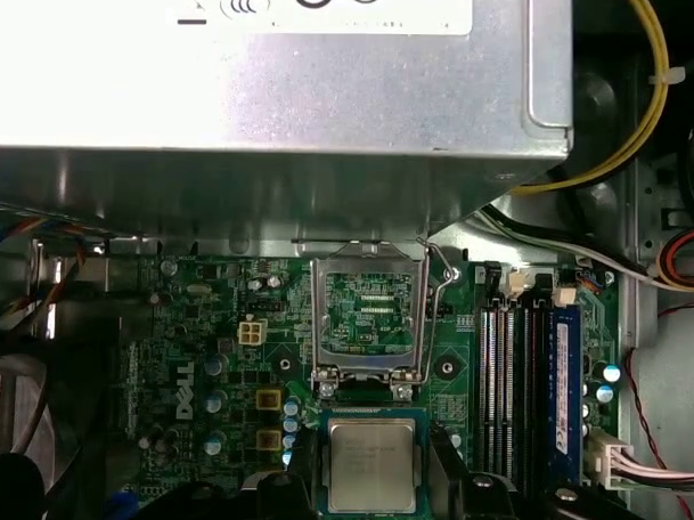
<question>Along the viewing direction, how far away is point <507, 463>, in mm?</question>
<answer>~203 millimetres</answer>
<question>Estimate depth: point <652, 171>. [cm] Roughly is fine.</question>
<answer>~22 centimetres</answer>
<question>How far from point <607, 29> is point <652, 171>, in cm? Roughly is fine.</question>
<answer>~7 centimetres</answer>
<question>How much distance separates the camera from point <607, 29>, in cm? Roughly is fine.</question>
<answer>~21 centimetres</answer>
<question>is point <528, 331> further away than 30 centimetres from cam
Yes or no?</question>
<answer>no</answer>
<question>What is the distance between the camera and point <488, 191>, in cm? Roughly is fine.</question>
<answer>~9 centimetres</answer>
